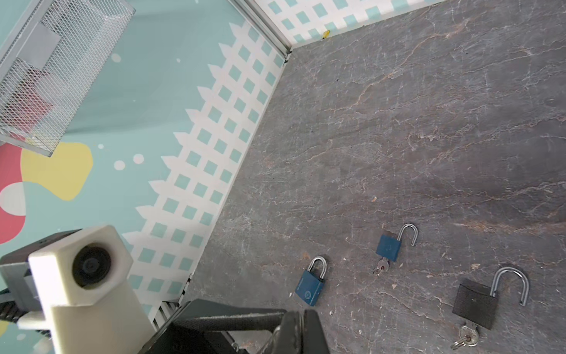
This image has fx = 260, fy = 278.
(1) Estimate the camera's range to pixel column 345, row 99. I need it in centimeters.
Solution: 48.9 cm
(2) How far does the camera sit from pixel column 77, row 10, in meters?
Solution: 0.407 m
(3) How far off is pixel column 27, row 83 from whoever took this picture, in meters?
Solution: 0.380 m
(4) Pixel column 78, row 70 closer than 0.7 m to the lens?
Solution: Yes
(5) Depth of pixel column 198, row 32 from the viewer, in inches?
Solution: 25.4 in
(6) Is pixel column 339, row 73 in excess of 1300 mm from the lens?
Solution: No
